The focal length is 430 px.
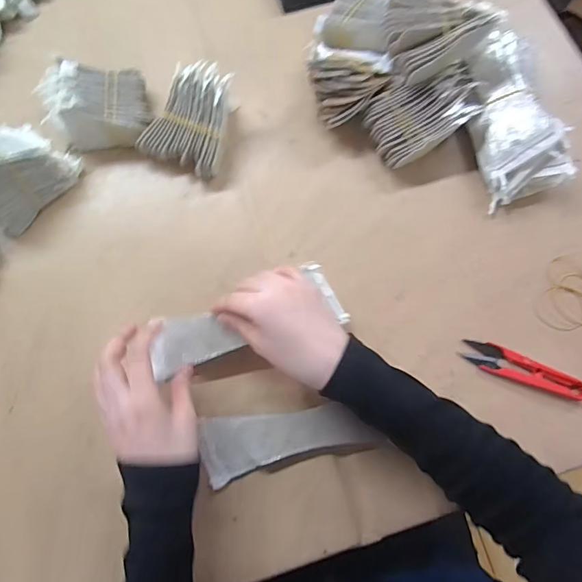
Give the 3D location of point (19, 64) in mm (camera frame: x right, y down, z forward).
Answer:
(-330, -275, 498)

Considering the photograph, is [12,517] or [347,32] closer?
[12,517]

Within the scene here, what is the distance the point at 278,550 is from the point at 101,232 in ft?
1.181

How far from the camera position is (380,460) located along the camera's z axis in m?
0.420

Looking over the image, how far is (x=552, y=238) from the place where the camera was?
480 mm

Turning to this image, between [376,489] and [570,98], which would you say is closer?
[376,489]

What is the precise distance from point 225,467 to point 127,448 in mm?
107

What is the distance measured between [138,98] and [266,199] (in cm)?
18.2

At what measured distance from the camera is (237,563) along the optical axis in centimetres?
39.0

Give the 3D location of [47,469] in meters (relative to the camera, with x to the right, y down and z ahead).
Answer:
(-0.229, 0.166, 0.400)

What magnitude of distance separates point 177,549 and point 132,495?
5.3 cm

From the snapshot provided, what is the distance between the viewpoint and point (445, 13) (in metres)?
0.421

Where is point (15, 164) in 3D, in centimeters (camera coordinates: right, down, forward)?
(-27.6, -12.6, 41.4)

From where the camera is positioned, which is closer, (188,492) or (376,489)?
(188,492)

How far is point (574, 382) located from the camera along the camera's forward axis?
426 mm

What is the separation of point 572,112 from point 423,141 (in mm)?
210

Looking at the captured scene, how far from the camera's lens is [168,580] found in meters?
0.328

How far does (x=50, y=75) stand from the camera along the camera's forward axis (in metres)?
0.441

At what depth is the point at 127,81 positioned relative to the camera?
0.467 meters

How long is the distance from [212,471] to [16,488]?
0.180 m

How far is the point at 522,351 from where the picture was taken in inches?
17.43

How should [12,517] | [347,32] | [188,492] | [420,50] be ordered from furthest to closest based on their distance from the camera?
[347,32]
[420,50]
[12,517]
[188,492]

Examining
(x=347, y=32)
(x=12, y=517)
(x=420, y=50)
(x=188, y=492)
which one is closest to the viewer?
(x=188, y=492)
